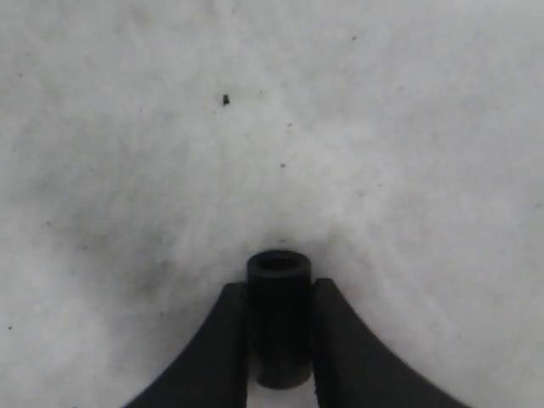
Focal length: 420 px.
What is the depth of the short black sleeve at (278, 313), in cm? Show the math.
True size ~ 3.7 cm
Endpoints: (278, 250), (278, 388)
Size in the image = 388 - 250 = 138 px
Distance = focal length * true size / size in the image = 420 * 3.7 / 138 = 11.3 cm
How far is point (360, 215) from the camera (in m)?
0.13
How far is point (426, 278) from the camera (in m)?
0.14
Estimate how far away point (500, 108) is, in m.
0.12
